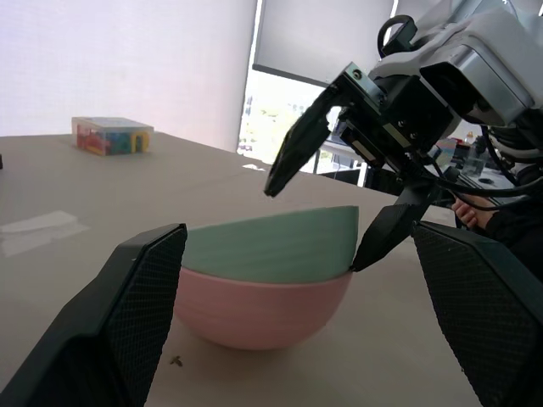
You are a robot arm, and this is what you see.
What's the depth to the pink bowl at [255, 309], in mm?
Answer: 173
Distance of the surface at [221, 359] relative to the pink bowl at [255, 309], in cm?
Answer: 5.7
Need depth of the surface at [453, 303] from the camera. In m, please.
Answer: 0.080
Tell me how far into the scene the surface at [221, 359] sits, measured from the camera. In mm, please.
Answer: 205
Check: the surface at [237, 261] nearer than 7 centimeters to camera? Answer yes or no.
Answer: no
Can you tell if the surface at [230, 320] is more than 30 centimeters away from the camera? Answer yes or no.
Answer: no
